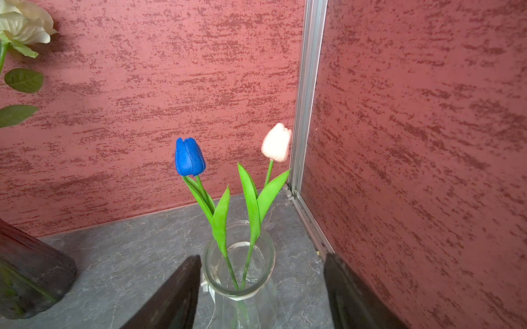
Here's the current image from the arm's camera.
Is the robot's tool lined up with the blue tulip, allowing 5 centimeters of error?
nope
What is the fingertip distance to the stem at <249, 252>?
Looks like 17.8 centimeters.
What forward advance puts the fingertips level with the blue tulip?
Estimated 12.6 centimeters.
